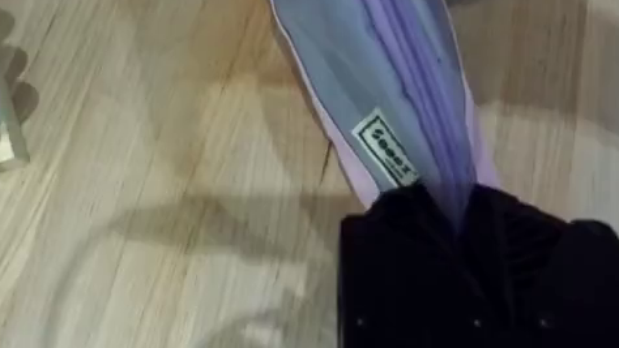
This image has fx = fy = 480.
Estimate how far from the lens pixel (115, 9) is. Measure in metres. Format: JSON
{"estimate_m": 0.278}
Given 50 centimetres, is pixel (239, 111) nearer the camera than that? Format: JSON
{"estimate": true}
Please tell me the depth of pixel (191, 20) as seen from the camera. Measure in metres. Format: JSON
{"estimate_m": 0.277}
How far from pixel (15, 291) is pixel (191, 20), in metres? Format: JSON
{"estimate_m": 0.171}
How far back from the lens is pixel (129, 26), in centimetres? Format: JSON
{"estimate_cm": 27.6}
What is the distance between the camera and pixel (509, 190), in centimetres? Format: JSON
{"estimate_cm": 25.9}
